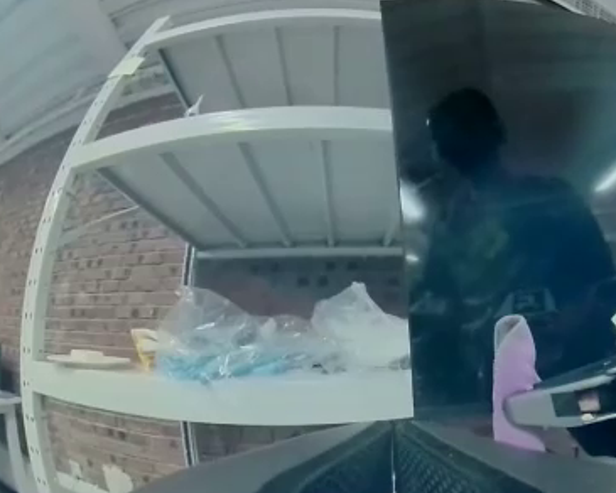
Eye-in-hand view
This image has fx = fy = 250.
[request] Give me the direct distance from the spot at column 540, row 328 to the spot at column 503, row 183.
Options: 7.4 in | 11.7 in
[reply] 7.4 in
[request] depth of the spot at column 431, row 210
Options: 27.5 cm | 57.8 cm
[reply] 27.5 cm
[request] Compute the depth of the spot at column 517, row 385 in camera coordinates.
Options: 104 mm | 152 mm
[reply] 152 mm
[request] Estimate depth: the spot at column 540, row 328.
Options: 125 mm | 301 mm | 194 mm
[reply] 194 mm
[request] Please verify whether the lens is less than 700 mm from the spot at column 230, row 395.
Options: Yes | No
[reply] Yes
